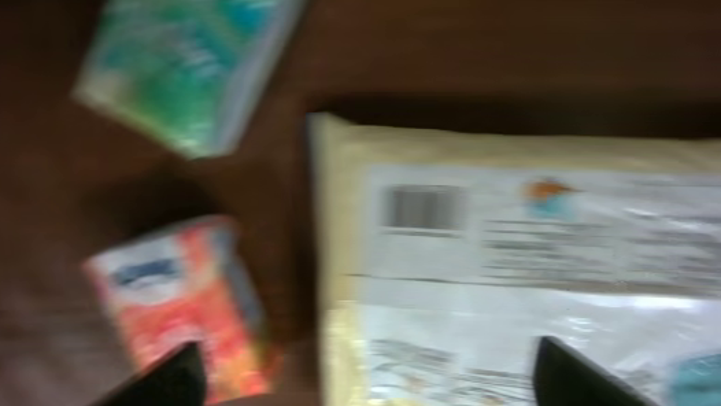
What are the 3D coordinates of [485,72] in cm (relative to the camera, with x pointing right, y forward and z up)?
(4.9, 17.2, 5.1)

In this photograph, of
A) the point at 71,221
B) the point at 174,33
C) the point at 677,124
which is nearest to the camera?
the point at 174,33

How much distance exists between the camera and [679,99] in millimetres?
169

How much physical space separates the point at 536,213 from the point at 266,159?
10.7 cm

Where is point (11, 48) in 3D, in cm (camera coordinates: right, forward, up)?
(-14.1, 18.3, 6.2)

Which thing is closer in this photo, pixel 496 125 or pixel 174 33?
pixel 174 33

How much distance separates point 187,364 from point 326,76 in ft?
0.402

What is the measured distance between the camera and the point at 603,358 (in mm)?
166

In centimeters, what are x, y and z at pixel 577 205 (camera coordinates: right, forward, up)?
(7.5, 15.0, -0.1)

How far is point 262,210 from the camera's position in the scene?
0.625 feet

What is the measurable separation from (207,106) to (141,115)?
0.024 metres

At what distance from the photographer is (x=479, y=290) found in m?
0.160

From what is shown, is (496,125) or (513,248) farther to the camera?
(496,125)

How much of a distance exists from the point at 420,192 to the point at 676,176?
0.089m

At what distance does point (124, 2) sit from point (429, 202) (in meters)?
0.122

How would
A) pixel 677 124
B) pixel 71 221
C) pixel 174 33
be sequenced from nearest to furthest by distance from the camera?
pixel 174 33 → pixel 677 124 → pixel 71 221

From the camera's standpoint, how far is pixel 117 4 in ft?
0.496

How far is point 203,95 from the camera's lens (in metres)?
0.151

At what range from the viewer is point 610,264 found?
6.23 inches

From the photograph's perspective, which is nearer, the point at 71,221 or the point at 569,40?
the point at 569,40

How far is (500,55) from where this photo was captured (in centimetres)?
17.0

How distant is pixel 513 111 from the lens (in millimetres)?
174

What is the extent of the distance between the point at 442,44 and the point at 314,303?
4.76 inches
